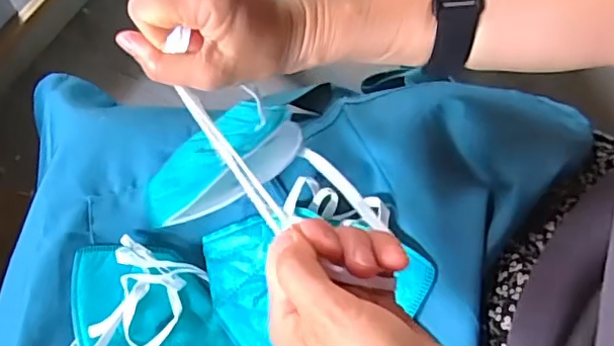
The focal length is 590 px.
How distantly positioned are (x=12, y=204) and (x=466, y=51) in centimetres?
58.5

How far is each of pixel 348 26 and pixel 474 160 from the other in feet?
0.408

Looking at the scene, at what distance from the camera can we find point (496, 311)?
364mm

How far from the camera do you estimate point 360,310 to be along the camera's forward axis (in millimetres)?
254

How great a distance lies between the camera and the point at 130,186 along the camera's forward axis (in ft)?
1.422

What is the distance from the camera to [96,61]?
96.2 centimetres

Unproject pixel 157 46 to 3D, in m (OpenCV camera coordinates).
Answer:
(-0.087, -0.074, 0.331)

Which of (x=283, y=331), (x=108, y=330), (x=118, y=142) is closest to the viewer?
(x=283, y=331)

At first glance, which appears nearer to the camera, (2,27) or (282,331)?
(282,331)

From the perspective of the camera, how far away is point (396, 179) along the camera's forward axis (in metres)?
0.419

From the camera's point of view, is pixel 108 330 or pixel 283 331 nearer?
pixel 283 331

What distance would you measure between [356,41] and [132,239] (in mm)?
215

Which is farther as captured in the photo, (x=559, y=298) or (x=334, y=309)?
(x=559, y=298)

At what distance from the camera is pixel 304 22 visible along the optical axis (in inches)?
14.16

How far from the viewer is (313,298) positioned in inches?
10.15

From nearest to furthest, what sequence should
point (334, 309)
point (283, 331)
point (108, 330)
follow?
point (334, 309) < point (283, 331) < point (108, 330)

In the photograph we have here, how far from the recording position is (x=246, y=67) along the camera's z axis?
13.57 inches

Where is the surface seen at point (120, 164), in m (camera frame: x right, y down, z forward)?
(-0.142, -0.006, 0.433)

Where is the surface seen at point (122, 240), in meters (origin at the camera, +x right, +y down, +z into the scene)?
(-0.137, 0.050, 0.423)

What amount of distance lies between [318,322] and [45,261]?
251 millimetres

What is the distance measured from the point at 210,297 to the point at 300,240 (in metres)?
0.171

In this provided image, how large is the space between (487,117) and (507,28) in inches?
2.93

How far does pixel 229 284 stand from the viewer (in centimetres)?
42.6
